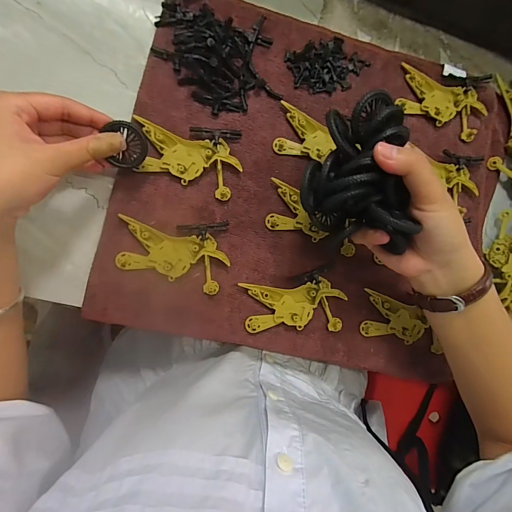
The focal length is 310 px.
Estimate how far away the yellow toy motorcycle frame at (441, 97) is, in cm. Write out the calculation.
Opposite edges: (404, 74), (487, 114)
True size ≈ 10.1 cm
Apparent size = √((487 - 404)² + (114 - 74)²) = 92 px
Depth = focal length × true size / apparent size = 310 × 10.1 / 92 = 34.0 cm
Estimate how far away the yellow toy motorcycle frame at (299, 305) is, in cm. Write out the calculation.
Opposite edges: (249, 295), (344, 293)
True size ≈ 9.6 cm
Apparent size = √((344 - 249)² + (295 - 293)²) = 95 px
Depth = focal length × true size / apparent size = 310 × 9.6 / 95 = 31.3 cm
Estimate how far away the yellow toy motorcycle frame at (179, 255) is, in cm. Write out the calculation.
Opposite edges: (127, 228), (228, 258)
True size ≈ 10.0 cm
Apparent size = √((228 - 127)² + (258 - 228)²) = 105 px
Depth = focal length × true size / apparent size = 310 × 10.0 / 105 = 29.5 cm
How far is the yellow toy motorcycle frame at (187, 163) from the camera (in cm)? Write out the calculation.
Opposite edges: (142, 129), (241, 165)
True size ≈ 10.2 cm
Apparent size = √((241 - 142)² + (165 - 129)²) = 105 px
Depth = focal length × true size / apparent size = 310 × 10.2 / 105 = 30.1 cm
